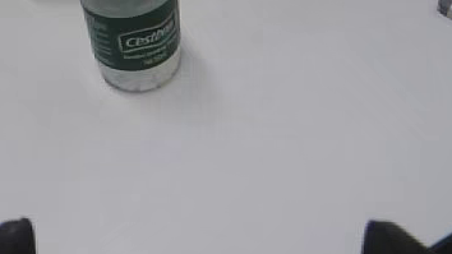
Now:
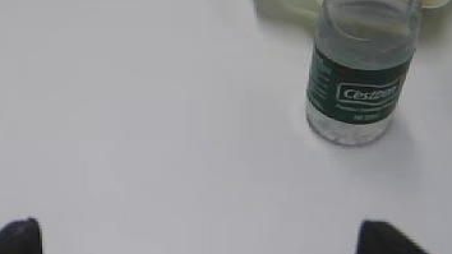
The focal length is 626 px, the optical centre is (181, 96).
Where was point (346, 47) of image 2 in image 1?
out of view
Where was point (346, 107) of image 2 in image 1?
[133, 56]
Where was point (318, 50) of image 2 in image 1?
[87, 9]
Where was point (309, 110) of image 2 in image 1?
[102, 68]
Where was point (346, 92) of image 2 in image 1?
[128, 42]
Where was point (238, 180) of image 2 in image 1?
[53, 163]
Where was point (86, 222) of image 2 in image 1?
out of view
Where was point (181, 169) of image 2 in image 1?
out of view
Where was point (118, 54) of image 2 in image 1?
out of view
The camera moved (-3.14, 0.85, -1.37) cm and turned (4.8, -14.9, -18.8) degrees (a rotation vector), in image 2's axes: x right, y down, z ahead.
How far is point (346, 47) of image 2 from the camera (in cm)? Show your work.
Same point in image 1: out of view, so can't triangulate
Estimated depth ≈ 38.7 cm
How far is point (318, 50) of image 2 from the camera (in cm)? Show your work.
Same point in image 1: (87, 9)
Lens distortion: small
Without the rotation = (87, 9) rotated by (-4.8, 14.9, 18.8) degrees = (272, 62)
Shift in x = 272 - 318 = -46 px
Pixels from centre = 272 - 181 = 91 px
Depth = (focal length * move right - pixels from centre * move ahead) / shift = (626 * (-3.14) - 91 * (-1.37)) / (-46) = (-1965.64 - (-124.67)) / (-46) = -1840.97 / (-46) = 40.0 cm
